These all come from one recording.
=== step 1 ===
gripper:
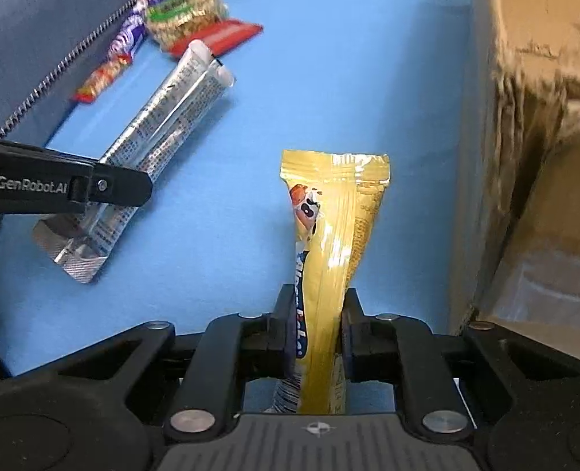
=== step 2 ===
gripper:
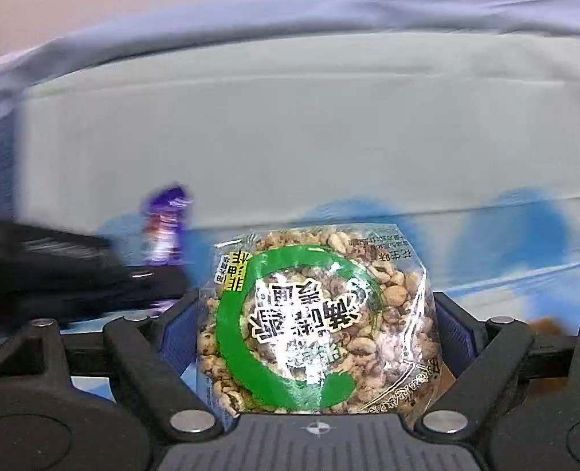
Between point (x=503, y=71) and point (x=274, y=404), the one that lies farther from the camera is point (x=503, y=71).
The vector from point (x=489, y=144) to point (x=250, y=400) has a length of 0.69m.
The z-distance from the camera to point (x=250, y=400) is 0.10m.
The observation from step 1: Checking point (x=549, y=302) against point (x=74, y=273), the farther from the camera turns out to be point (x=74, y=273).
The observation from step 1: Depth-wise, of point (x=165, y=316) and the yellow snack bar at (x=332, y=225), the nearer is the yellow snack bar at (x=332, y=225).
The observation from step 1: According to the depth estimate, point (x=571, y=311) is 0.11m from the camera.
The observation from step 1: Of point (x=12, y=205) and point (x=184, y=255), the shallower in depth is point (x=12, y=205).
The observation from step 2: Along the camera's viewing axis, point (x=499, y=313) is 0.65m out.
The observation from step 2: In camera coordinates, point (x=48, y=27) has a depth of 0.68m.
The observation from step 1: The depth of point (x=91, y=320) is 0.21m.
